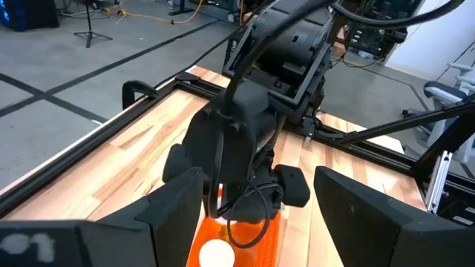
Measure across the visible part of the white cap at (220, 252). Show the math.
Actual size ≈ 4.3 cm
Opposite edges: (200, 252), (233, 252)
Size in pixels = 233 - 200 = 33 px
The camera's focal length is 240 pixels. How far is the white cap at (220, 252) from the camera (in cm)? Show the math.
Distance = focal length · actual size / size in pixels = 240 · 4.3 / 33 = 31.3 cm
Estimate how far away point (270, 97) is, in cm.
20.8
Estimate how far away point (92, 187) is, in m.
0.410
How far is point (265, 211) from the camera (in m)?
0.240
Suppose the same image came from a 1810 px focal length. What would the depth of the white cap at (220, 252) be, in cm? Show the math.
Distance = focal length · actual size / size in pixels = 1810 · 4.3 / 33 = 235.8 cm
